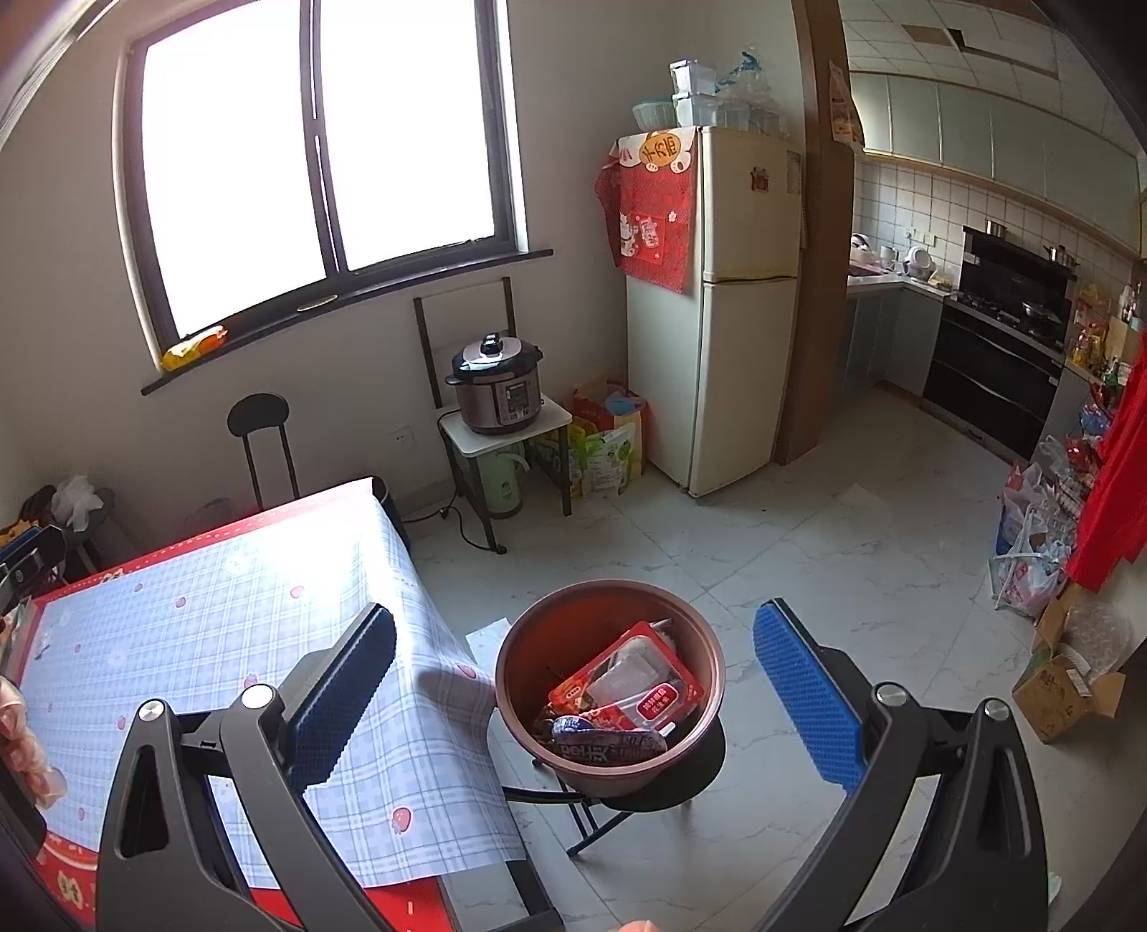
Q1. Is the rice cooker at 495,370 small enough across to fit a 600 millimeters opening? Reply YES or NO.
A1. YES

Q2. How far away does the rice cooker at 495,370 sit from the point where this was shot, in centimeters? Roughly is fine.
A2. 124 centimeters

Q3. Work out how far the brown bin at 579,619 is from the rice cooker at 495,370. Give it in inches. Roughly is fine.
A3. 34 inches

